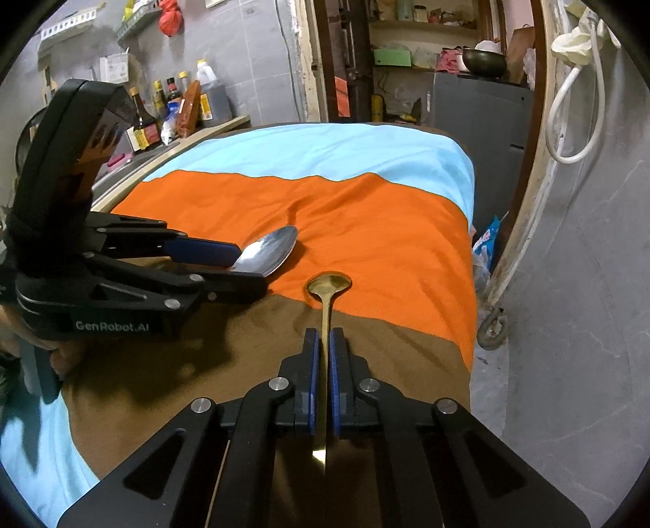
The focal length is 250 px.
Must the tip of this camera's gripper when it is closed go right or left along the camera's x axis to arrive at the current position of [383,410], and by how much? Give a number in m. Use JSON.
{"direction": "right", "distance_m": 0.017}

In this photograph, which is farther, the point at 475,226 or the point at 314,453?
the point at 475,226

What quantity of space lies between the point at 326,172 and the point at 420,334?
201 mm

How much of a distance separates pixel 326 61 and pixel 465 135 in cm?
61.0

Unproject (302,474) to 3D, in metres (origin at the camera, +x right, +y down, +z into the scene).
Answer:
(-0.008, 0.084, 0.078)

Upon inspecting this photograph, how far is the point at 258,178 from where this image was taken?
0.28m

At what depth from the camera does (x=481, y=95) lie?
24.82 inches

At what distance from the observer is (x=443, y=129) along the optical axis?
0.80m

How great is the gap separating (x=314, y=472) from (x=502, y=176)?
1.19 meters

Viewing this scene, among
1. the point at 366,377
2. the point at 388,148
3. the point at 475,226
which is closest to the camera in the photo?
the point at 366,377

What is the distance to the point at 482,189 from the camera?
2.973 feet

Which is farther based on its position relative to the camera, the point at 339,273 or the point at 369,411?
the point at 339,273

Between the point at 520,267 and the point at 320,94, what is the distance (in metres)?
0.90

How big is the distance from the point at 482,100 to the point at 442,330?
1.02 meters

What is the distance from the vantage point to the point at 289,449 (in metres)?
0.09

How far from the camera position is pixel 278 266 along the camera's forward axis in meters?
0.16

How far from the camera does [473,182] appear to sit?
259mm

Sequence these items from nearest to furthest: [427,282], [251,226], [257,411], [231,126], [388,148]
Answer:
1. [257,411]
2. [427,282]
3. [251,226]
4. [388,148]
5. [231,126]

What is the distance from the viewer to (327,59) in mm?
573

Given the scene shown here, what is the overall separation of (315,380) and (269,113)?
0.82 meters

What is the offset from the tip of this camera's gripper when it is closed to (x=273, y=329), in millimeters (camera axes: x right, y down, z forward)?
(-28, -5, 3)

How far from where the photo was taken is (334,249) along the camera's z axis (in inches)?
6.94

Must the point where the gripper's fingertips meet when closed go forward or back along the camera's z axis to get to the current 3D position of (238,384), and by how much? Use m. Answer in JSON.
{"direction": "back", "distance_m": 0.021}

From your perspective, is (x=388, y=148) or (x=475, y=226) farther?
(x=475, y=226)

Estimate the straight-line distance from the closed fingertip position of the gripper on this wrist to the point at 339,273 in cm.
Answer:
4.6

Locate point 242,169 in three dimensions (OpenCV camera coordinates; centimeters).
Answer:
(-10.5, -13.3, 29.8)

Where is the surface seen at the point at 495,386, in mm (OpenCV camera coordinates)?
(636, 426, 685)
